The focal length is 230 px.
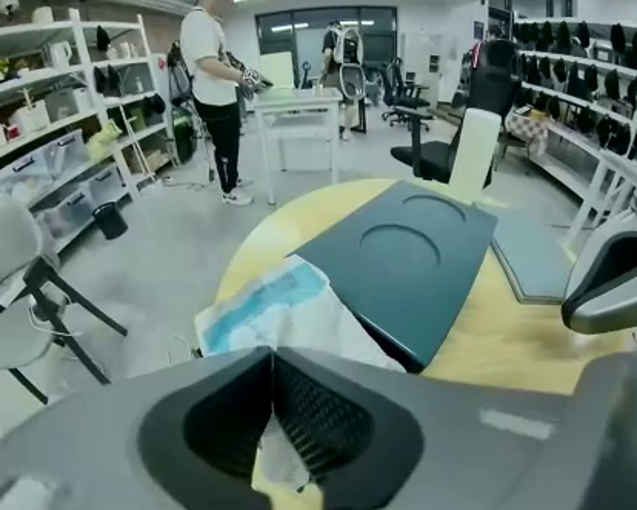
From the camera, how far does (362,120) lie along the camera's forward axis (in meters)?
3.474

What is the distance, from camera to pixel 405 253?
227 millimetres

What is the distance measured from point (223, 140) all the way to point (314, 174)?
3.422 ft

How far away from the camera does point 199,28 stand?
89.5 centimetres

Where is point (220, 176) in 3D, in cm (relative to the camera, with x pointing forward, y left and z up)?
(168.7, 77.5, 63.8)

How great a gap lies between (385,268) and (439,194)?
18.3 cm

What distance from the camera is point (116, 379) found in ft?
2.396

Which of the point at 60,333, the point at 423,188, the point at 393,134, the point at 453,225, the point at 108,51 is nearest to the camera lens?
the point at 453,225

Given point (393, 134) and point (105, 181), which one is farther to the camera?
point (393, 134)

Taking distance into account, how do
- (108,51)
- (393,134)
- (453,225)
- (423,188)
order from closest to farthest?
1. (453,225)
2. (423,188)
3. (108,51)
4. (393,134)

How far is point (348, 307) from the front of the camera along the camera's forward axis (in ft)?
0.597

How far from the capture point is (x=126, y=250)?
134.9 centimetres

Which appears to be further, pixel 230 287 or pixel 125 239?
pixel 125 239

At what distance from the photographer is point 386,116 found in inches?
173.73

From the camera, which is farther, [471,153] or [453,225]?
[471,153]

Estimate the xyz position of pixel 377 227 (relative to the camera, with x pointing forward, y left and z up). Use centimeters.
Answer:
(25.9, -6.6, 3.0)

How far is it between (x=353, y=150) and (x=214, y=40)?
86.31 inches

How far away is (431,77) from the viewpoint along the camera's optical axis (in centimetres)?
481.2

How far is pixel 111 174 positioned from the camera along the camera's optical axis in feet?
5.002

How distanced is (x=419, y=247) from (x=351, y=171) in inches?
92.80

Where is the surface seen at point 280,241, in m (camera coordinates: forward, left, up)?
(0.346, 0.056, 0.021)

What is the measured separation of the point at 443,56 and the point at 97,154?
721.1cm

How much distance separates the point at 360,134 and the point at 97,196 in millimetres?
3594
